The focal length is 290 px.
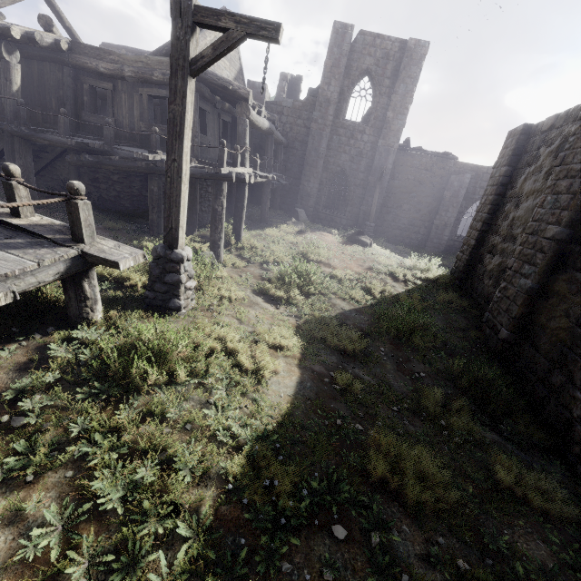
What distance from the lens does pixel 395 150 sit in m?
19.6

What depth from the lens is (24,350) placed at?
3.75 m

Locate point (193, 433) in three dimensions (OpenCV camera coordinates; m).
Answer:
(-1.05, 1.55, 3.14)

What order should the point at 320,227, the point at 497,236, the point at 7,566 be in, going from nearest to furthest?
the point at 7,566
the point at 497,236
the point at 320,227

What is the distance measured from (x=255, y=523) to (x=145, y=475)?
104cm

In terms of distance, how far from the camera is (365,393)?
4863 mm

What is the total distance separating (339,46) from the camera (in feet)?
59.3

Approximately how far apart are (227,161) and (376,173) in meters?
11.4

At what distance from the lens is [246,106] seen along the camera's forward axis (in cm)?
1048

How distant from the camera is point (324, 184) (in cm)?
2098

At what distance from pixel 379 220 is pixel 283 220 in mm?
8048

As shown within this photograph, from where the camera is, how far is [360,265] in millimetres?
12211

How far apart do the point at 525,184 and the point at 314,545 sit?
11.1 metres

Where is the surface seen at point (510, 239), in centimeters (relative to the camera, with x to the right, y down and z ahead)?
(684, -159, 902)

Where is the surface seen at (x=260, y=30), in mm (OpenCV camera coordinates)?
(-421, -3602, 4023)

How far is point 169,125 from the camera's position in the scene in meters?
4.50

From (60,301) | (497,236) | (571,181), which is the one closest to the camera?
(60,301)

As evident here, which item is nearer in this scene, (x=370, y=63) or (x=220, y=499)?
(x=220, y=499)

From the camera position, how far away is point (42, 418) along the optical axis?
2.86m

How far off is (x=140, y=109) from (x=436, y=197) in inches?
733

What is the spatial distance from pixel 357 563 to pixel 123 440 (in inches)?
92.2

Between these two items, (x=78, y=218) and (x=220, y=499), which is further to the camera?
(x=78, y=218)
